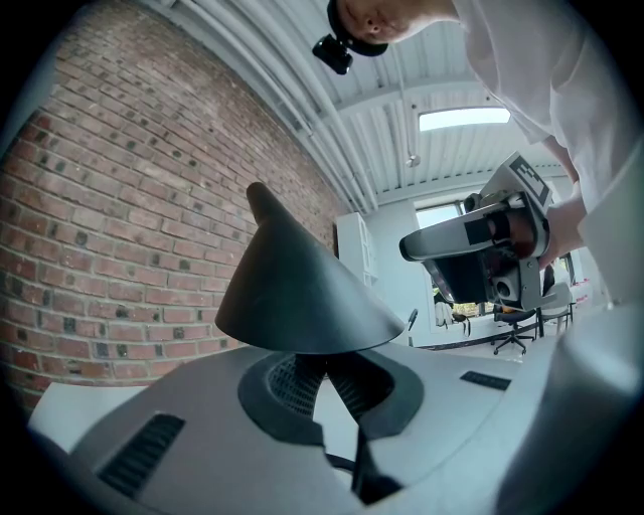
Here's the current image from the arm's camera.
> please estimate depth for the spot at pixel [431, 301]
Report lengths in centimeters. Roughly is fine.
201 centimeters.
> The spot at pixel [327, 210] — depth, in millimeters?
1692 millimeters.
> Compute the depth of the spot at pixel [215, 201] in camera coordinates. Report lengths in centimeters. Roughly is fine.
55 centimeters.
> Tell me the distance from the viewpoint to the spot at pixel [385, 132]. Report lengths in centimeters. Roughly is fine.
153 centimeters.
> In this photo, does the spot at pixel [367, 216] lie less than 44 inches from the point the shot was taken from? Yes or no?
No.
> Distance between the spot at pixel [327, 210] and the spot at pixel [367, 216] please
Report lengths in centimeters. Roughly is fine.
135 centimeters.
